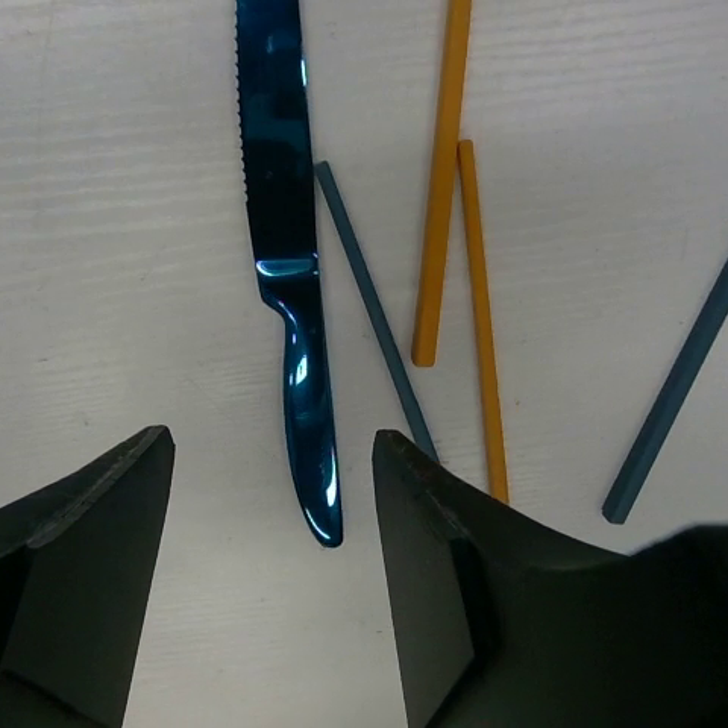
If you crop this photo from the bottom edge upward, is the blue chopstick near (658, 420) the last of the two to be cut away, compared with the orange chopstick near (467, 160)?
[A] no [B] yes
[A]
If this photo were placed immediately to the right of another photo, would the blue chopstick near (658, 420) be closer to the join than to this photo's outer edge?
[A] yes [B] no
[B]
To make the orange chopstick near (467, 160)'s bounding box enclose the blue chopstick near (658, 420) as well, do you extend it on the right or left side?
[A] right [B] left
[A]
